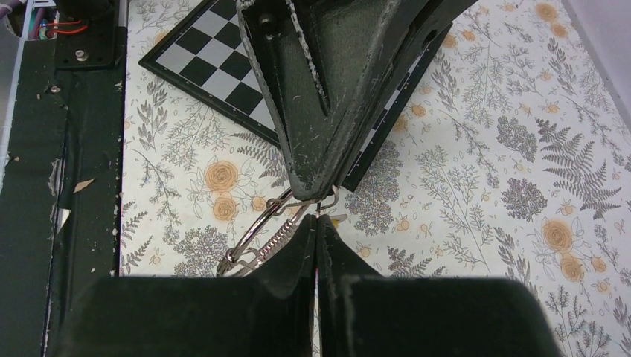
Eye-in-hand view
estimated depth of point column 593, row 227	415 millimeters
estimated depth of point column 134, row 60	428 millimeters
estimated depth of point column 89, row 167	373 millimeters
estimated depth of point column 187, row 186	379 millimeters
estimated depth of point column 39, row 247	337 millimeters
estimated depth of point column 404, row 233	386 millimeters
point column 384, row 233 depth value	384 millimeters
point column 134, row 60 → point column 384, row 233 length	398 millimeters
